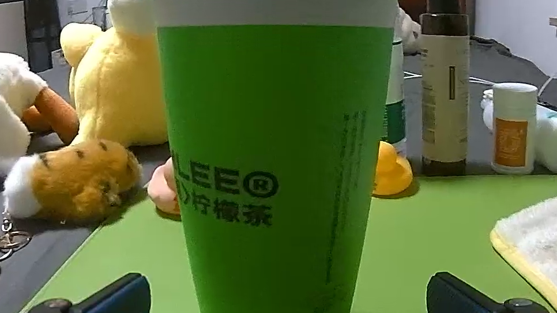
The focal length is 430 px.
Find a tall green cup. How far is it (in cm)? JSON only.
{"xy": [276, 145], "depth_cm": 11.6}
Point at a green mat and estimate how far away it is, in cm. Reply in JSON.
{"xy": [426, 237], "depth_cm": 27.5}
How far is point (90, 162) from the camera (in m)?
0.297
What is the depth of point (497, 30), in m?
1.454
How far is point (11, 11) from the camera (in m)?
2.018
